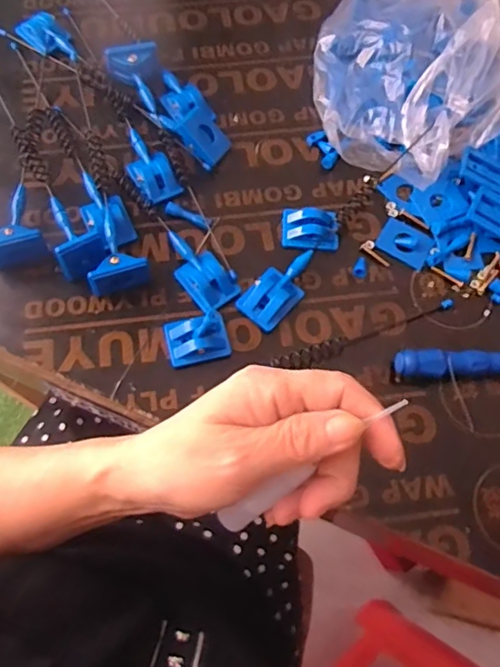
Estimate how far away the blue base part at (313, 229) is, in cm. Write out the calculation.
Endpoints: (280, 229), (338, 229)
Physical size ≈ 4.6 cm
Apparent size = 338 - 280 = 58 px
Focal length ≈ 540 px
Depth = focal length * physical size / apparent size = 540 * 4.6 / 58 = 42.8 cm
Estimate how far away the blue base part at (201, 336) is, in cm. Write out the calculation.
Endpoints: (166, 350), (227, 333)
Physical size ≈ 4.6 cm
Apparent size = sqrt((227 - 166)^2 + (350 - 333)^2) = 63 px
Depth = focal length * physical size / apparent size = 540 * 4.6 / 63 = 39.4 cm
